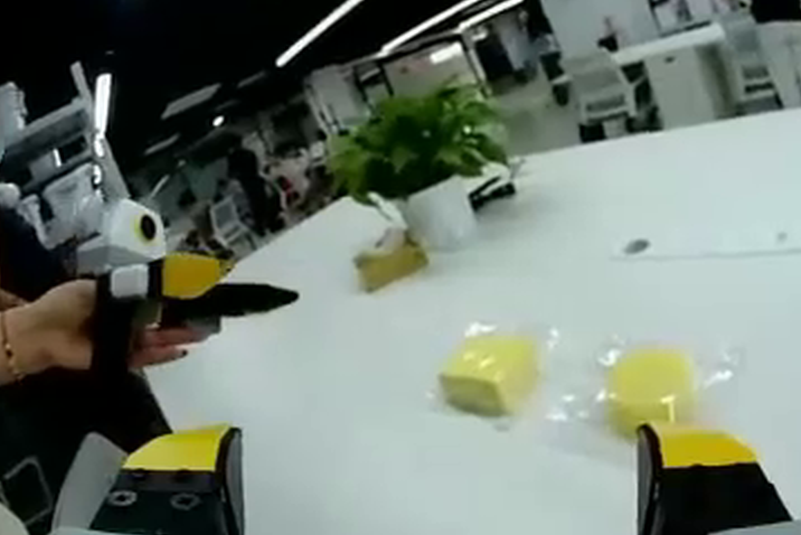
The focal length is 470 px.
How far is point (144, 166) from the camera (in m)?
5.37
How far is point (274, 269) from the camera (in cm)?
147.1
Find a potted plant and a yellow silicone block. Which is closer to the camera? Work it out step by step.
Potted plant: pixel (421, 142), depth ≈ 89.9 cm
Yellow silicone block: pixel (491, 372), depth ≈ 44.7 cm
Compare the depths: 44.7 < 89.9
Closer: yellow silicone block
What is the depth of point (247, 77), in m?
5.54
